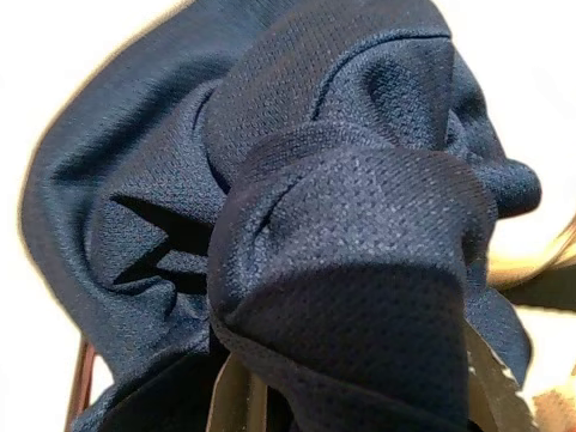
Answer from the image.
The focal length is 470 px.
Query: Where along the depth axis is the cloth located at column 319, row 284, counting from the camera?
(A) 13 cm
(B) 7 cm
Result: (B)
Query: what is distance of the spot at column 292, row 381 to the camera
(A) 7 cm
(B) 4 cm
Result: (A)
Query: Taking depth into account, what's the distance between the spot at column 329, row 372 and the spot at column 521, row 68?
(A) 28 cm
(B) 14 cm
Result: (A)
